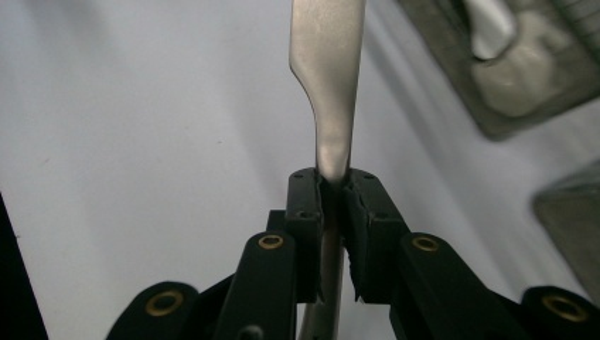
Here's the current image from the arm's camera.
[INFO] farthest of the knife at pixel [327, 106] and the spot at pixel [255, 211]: The spot at pixel [255, 211]
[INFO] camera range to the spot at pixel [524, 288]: 15.6 centimetres
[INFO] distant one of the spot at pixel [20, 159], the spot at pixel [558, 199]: The spot at pixel [20, 159]
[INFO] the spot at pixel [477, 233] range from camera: 16.1 centimetres
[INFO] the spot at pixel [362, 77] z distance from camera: 17.7 centimetres
